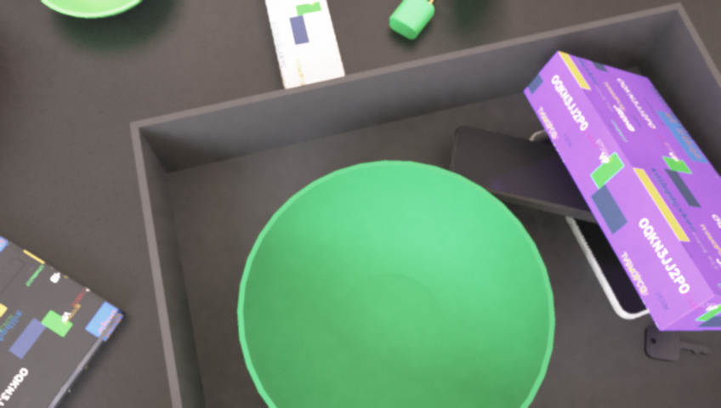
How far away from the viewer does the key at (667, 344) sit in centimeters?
45.5

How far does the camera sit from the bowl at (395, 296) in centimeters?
46.4

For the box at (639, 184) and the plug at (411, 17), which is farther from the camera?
plug

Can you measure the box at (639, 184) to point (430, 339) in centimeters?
17.0

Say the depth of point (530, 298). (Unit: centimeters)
41.8

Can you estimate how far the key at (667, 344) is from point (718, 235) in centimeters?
10.7

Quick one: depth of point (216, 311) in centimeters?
46.3

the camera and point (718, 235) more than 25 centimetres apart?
Yep

